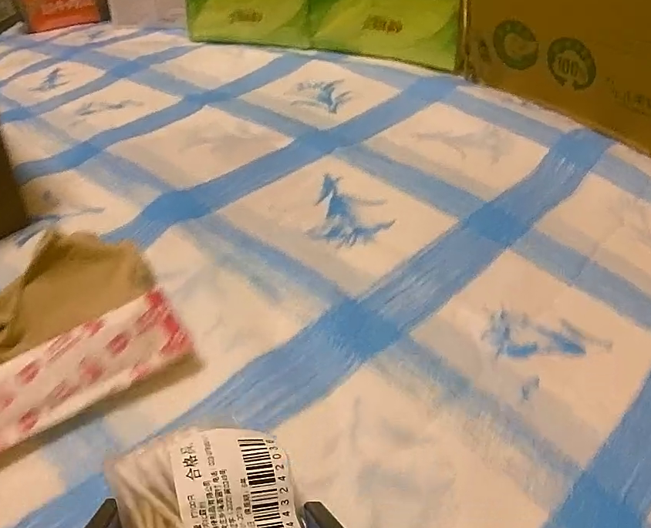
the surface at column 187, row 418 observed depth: 7.5 inches
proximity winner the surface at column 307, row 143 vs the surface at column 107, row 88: The surface at column 307, row 143
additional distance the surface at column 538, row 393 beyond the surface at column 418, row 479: 1.2 inches
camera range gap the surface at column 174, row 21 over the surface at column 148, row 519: 18.4 inches
